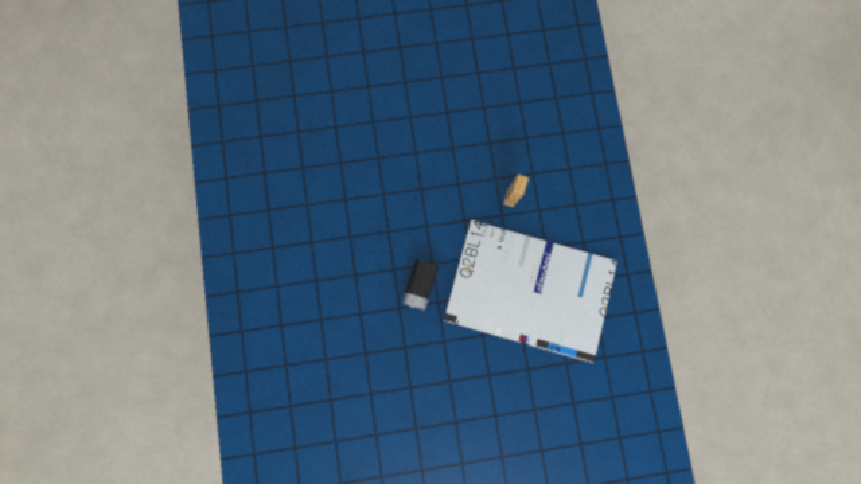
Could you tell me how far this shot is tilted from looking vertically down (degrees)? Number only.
9

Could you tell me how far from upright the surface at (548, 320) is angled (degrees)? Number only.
90

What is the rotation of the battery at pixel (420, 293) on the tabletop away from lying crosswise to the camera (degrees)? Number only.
73

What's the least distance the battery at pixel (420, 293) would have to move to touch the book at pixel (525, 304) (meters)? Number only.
0.027

